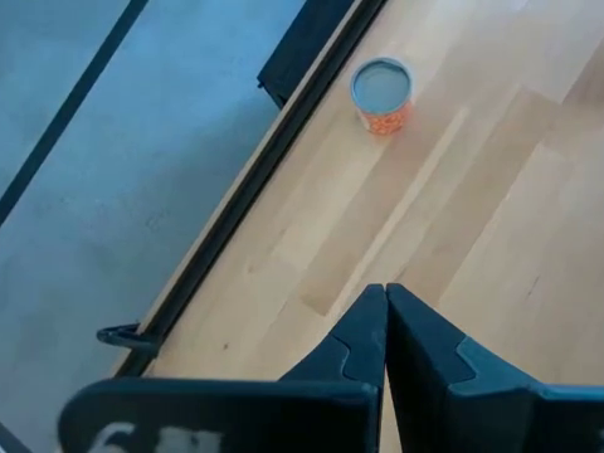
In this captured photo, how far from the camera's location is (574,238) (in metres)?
0.399

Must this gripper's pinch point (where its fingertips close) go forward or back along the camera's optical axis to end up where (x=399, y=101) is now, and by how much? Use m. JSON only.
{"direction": "forward", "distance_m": 0.310}

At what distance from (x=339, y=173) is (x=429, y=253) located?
14.0 cm

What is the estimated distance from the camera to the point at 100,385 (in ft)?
0.122

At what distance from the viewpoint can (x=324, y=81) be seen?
494mm

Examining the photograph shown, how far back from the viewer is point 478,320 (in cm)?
41.3

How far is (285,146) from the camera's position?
0.495m

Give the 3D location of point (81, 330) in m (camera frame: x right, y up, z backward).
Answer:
(-0.776, -0.368, -1.516)

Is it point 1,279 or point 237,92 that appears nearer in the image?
point 237,92

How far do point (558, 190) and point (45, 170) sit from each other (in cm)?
179.5

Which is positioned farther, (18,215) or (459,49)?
(18,215)

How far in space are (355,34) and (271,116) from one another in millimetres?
990

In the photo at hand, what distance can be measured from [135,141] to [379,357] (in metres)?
1.686

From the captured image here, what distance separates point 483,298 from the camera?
415 millimetres

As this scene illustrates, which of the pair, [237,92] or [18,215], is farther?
[18,215]

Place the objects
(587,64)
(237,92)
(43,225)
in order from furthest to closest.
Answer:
1. (43,225)
2. (237,92)
3. (587,64)

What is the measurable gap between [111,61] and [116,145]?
0.359 metres

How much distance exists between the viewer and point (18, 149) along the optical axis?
173.2cm

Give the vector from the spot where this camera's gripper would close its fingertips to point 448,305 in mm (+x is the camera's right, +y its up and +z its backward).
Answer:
(136, -65, -316)

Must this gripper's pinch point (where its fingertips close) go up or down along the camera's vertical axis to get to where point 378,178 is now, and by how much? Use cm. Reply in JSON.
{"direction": "up", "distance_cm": 7.6}

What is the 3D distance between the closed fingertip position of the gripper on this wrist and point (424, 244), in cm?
35.2

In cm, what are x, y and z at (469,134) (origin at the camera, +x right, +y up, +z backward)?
(19.1, 10.5, -44.5)

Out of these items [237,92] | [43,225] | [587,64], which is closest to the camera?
[587,64]

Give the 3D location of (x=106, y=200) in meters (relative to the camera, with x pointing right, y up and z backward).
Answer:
(-0.716, 0.095, -1.580)

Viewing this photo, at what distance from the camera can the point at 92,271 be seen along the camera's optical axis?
1544 mm

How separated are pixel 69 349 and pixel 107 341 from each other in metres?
1.230

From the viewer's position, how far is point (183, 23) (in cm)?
162.7
